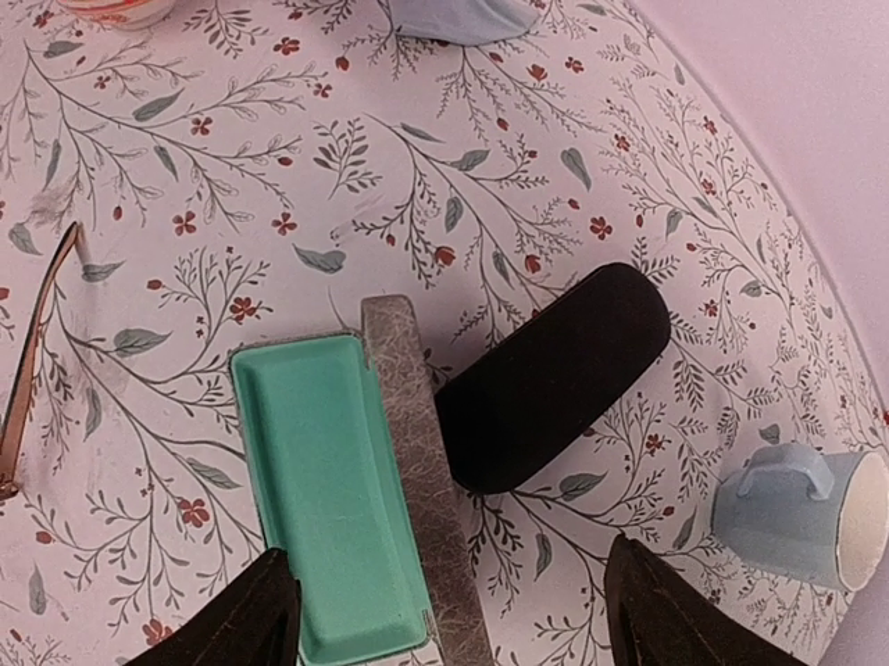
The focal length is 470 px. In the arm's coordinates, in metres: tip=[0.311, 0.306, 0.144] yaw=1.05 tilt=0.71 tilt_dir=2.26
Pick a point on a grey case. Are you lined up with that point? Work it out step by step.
Grey case: at (422, 472)
Going straight down, the gripper lands at: (405, 527)
Gap right in the picture ≈ 0.007 m
Gap up in the picture ≈ 0.019 m
Picture right, in the arm's axes = (cos(yaw), sin(yaw)) = (cos(1.05), sin(1.05)) = (0.498, 0.867)
Picture up, in the arm's axes = (-sin(yaw), cos(yaw)) = (-0.867, 0.498)
Move = gap right × picture right + gap up × picture up = 0.007 × (0.498, 0.867) + 0.019 × (-0.867, 0.498) = (-0.013, 0.016) m
Target = tip + move = (0.311, 0.306) + (-0.013, 0.016) = (0.298, 0.322) m
Distance to move = √((-0.013)² + 0.016²) = 0.021 m
Lined up (within 0.02 m)? 0.021 ≥ 0.02, so no
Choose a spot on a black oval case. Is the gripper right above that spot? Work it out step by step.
Black oval case: at (556, 375)
Going straight down, the gripper lands at: (405, 527)
Gap right in the picture ≈ 0.083 m
Gap up in the picture ≈ 0.057 m
Picture right, in the arm's axes = (cos(yaw), sin(yaw)) = (cos(1.05), sin(1.05)) = (0.498, 0.867)
Picture up, in the arm's axes = (-sin(yaw), cos(yaw)) = (-0.867, 0.498)
Move = gap right × picture right + gap up × picture up = 0.083 × (0.498, 0.867) + 0.057 × (-0.867, 0.498) = (-0.008, 0.100) m
Target = tip + move = (0.311, 0.306) + (-0.008, 0.100) = (0.303, 0.406) m
Distance to move = √((-0.008)² + 0.100²) = 0.100 m
Lined up (within 0.02 m)? 0.100 ≥ 0.02, so no
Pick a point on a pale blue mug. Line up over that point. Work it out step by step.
Pale blue mug: at (806, 512)
Going straight down, the gripper lands at: (405, 527)
Gap right in the picture ≈ 0.214 m
Gap up in the picture ≈ -0.028 m (measured parallel to the ground, though from here the point appears above the landing spot)
Picture right, in the arm's axes = (cos(yaw), sin(yaw)) = (cos(1.05), sin(1.05)) = (0.498, 0.867)
Picture up, in the arm's axes = (-sin(yaw), cos(yaw)) = (-0.867, 0.498)
Move = gap right × picture right + gap up × picture up = 0.214 × (0.498, 0.867) + (-0.028) × (-0.867, 0.498) = (0.131, 0.172) m
Target = tip + move = (0.311, 0.306) + (0.131, 0.172) = (0.442, 0.478) m
Distance to move = √(0.131² + 0.172²) = 0.216 m
Lined up before the move (within 0.02 m)? 0.216 ≥ 0.02, so no
